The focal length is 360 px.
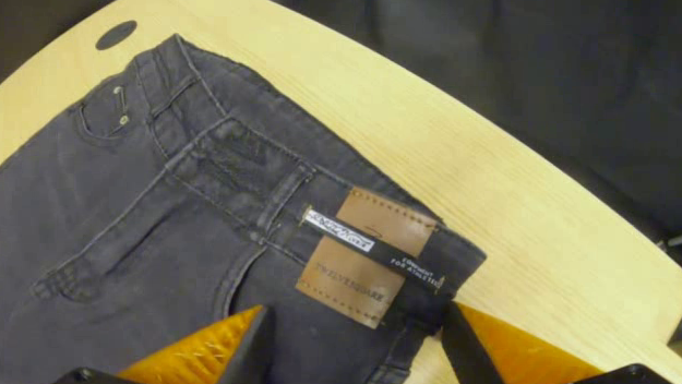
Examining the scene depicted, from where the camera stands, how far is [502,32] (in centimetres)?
64.9

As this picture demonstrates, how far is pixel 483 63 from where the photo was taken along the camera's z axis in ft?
2.47

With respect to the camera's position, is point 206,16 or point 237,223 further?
point 206,16

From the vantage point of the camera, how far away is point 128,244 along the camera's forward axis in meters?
0.17

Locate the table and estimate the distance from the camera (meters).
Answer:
(528, 231), 0.162 meters

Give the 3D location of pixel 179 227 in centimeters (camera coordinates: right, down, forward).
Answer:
(-8.9, 2.3, 17.9)

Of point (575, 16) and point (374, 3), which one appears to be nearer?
point (575, 16)

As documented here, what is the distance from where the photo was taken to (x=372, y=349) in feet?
0.47

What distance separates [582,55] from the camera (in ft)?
1.95

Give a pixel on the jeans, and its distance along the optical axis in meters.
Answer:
(92, 231), 0.181 meters

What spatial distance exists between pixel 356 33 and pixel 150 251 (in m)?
0.81

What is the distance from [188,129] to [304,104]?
0.255ft

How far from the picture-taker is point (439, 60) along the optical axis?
80.4cm

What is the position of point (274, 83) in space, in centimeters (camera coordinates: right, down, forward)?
(-4.6, -8.4, 22.8)

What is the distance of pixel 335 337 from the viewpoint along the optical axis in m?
0.14

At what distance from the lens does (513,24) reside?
619 mm

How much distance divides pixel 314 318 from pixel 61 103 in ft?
1.16

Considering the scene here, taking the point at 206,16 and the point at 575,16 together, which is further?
the point at 575,16

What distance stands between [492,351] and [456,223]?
8.4 cm
